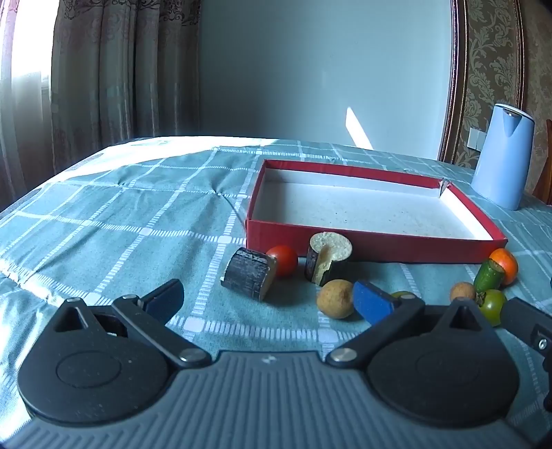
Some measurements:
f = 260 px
[request] I'd like the distance from the camera to the spot at (324, 196). Measure in cm. Roughly is fine.
[reply] 34 cm
[request] How far apart are the spot at (456, 116) and the empty red box at pixel (376, 247) in real space, point to point? Measure in cm. Roughly is fine.
[reply] 98 cm
[request] Who's farther from the camera here, the spot at (456, 116) or the empty red box at pixel (376, 247)?
[reply] The spot at (456, 116)
[request] I'd like the distance from the camera to the red tomato at pixel (283, 259). Measure in cm. Roughly is fine.
[reply] 20 cm
[request] If I'm looking through this camera, how far away is the spot at (134, 112)? Measure in cm. Roughly is fine.
[reply] 87 cm
[request] Tell me how far it is between the red tomato at pixel (283, 259) and the brown longan at pixel (335, 298). Measure in cm. Roughly is fine.
[reply] 5 cm
